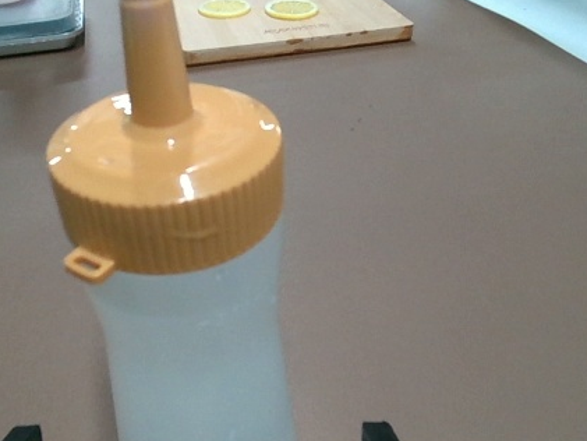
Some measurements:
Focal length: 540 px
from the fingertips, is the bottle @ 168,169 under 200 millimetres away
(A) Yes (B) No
(A) Yes
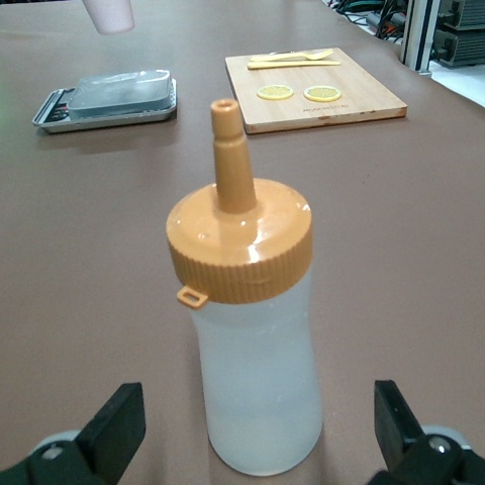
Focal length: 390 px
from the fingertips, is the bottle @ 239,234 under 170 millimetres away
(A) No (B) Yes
(B) Yes
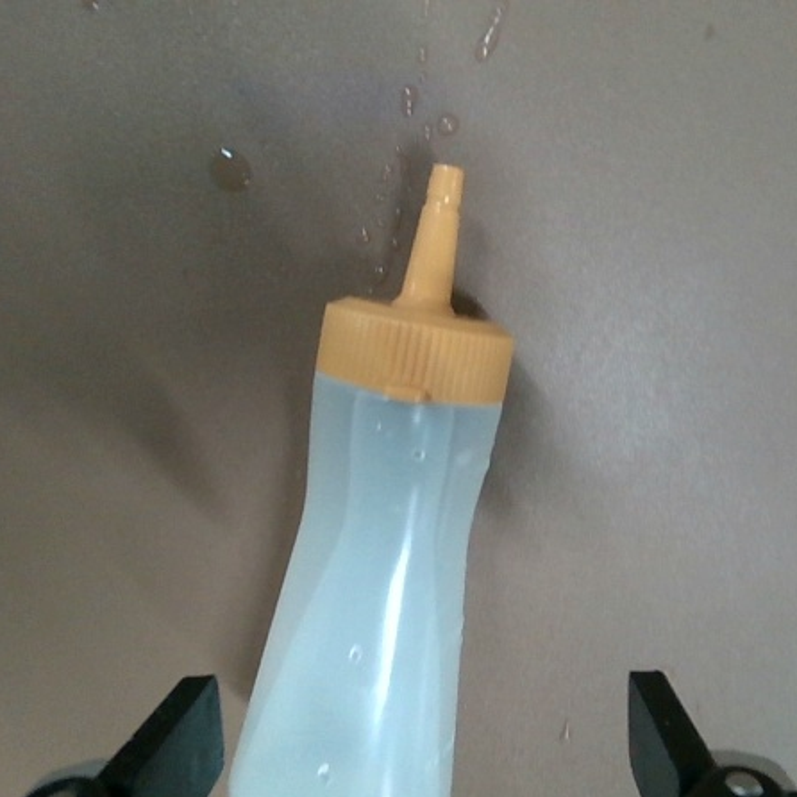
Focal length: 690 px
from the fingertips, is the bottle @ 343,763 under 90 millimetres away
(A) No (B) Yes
(B) Yes
